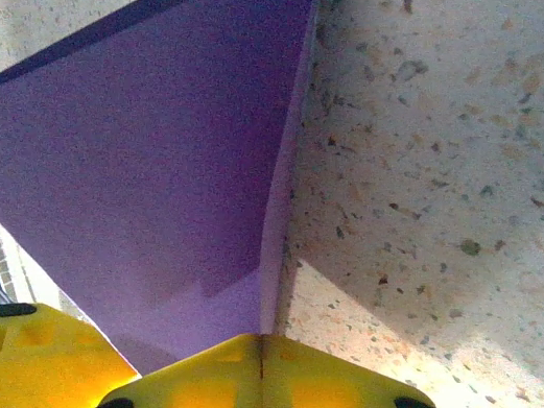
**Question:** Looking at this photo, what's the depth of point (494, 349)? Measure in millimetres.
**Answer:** 85

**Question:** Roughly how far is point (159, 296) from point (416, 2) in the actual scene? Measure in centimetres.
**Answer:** 8.3

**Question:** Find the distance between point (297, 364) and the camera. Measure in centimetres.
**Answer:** 7.5

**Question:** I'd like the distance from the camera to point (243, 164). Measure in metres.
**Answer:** 0.087

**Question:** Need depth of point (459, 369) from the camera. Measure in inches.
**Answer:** 3.6

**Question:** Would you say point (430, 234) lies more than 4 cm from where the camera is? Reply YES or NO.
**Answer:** YES

